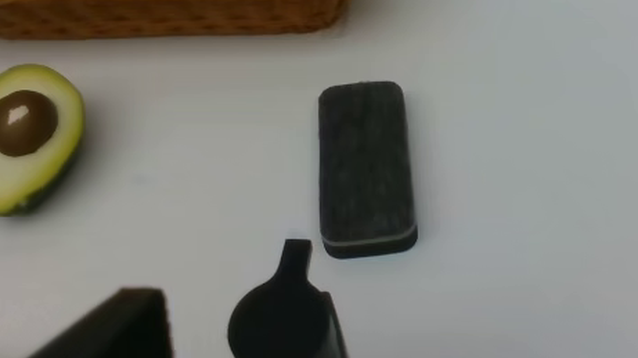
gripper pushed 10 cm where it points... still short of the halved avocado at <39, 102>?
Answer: yes
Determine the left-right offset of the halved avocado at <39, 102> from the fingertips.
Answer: Roughly 215 mm to the left.
